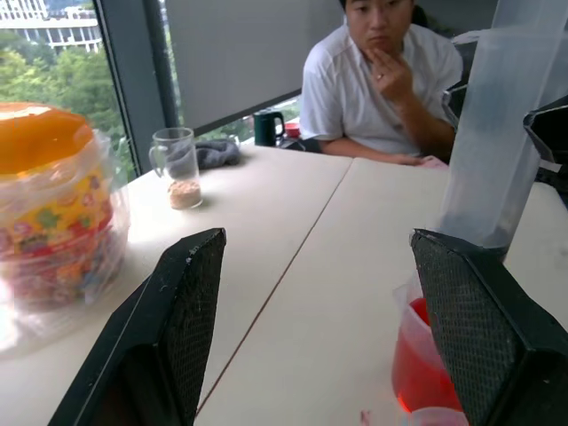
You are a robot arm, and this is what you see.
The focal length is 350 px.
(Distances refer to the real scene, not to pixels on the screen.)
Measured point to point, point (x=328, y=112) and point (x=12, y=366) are 0.90 m apart.
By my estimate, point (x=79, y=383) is 0.06 m from the camera.
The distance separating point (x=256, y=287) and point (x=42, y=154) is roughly 0.26 m.
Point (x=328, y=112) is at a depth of 1.01 m.
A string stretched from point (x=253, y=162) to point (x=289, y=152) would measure 0.11 m.
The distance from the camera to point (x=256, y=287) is 0.42 m.
